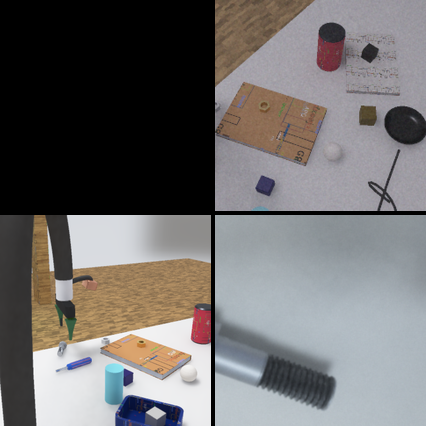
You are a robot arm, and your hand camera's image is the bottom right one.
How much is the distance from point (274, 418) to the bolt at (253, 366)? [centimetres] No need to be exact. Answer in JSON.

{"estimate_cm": 4}

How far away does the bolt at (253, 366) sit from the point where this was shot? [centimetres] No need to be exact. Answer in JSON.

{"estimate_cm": 19}

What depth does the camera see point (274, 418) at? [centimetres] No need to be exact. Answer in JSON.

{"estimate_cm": 22}

